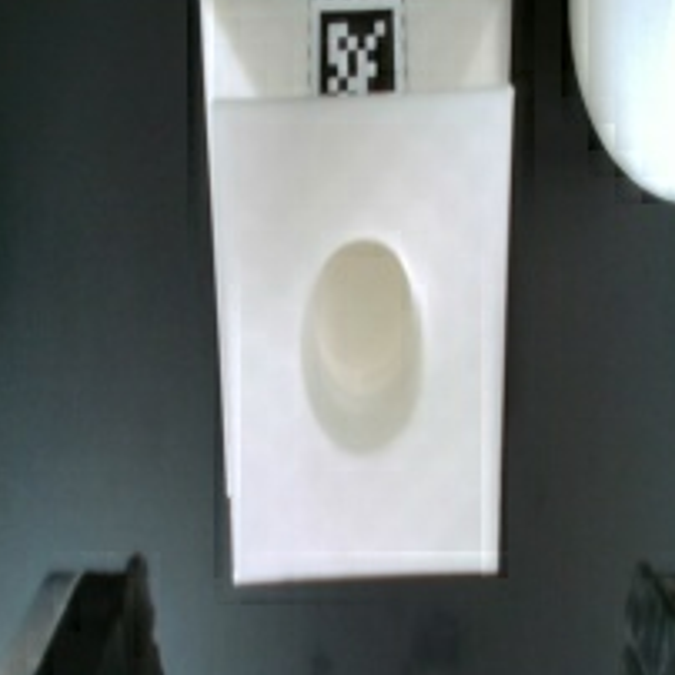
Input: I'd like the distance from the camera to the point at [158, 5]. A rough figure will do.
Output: 16 centimetres
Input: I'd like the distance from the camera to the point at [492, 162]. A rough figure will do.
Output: 10 centimetres
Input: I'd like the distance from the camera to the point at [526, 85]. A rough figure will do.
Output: 16 centimetres
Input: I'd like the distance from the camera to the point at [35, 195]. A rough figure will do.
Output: 17 centimetres
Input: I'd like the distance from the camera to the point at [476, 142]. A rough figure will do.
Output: 10 centimetres
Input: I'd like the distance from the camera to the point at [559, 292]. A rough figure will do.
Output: 17 centimetres
